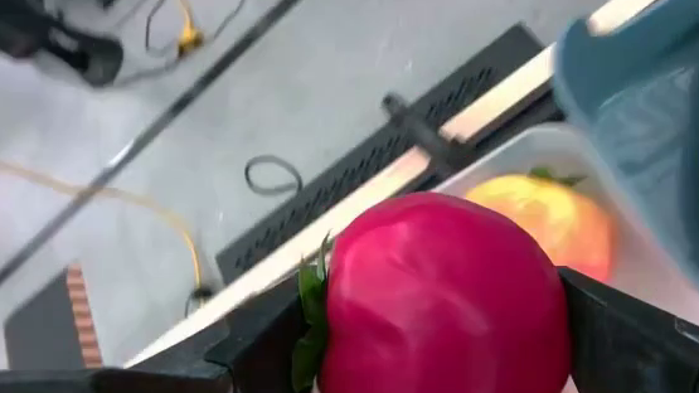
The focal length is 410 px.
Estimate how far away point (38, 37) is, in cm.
158.9
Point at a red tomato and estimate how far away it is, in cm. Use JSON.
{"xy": [436, 316], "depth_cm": 7.6}
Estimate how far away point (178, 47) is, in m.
1.606
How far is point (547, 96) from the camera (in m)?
0.229
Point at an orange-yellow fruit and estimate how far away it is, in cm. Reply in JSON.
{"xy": [551, 222], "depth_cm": 16.2}
